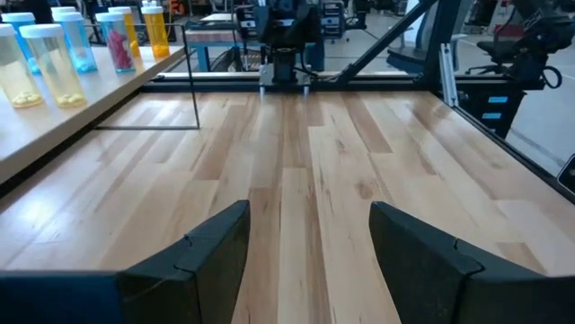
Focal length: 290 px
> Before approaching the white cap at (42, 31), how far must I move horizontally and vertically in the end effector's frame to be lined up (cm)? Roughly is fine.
Left: 20 cm, up: 8 cm
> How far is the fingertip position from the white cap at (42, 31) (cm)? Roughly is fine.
25 cm
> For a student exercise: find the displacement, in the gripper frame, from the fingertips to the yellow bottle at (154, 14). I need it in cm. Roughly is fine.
Left: 19 cm, up: 11 cm, forward: 34 cm
